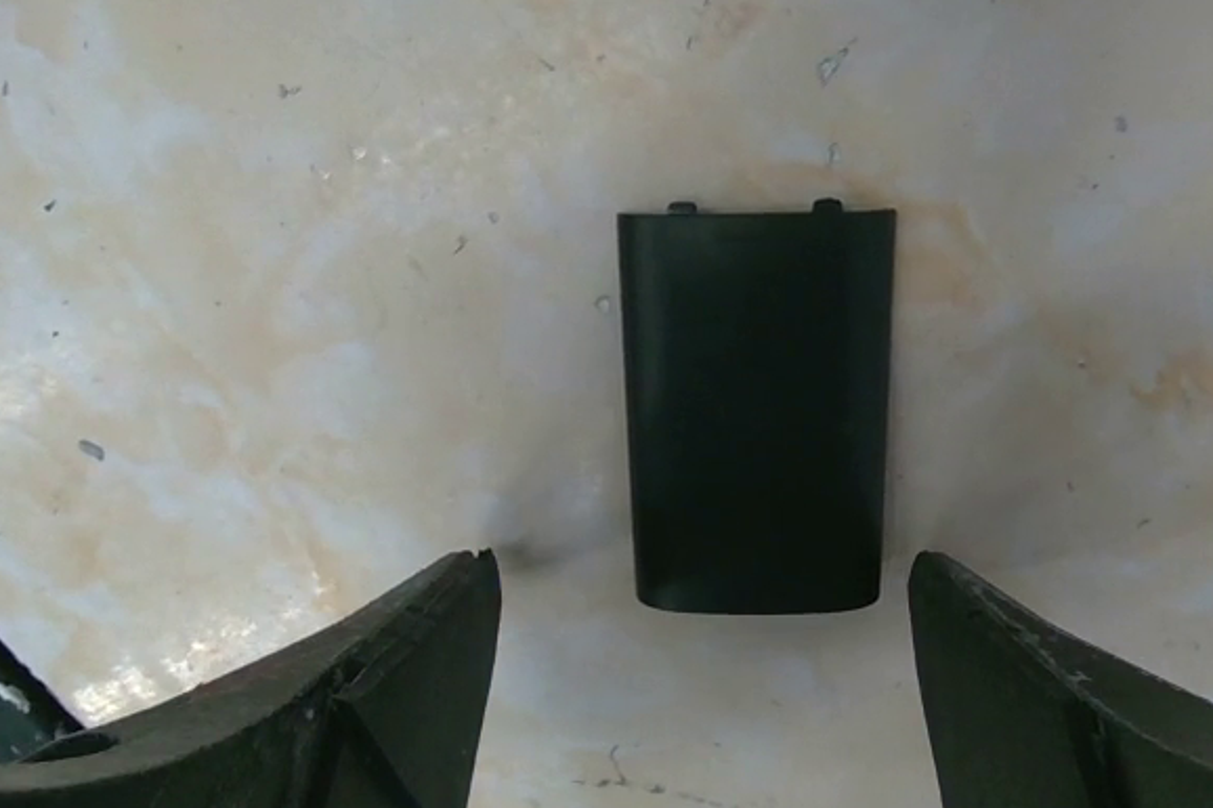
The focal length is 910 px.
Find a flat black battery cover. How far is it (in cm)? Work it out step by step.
Pixel: (752, 410)
Endpoints: (756, 213), (756, 613)
Size in the image = 613 − 213 = 400 px
Actual size ≈ 6.3 cm
Distance from the camera = focal length × actual size ÷ size in the image = 910 × 6.3 ÷ 400 = 14.3 cm
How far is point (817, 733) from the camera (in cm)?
16.8
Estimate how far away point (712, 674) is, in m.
0.163
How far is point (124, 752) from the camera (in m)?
0.069
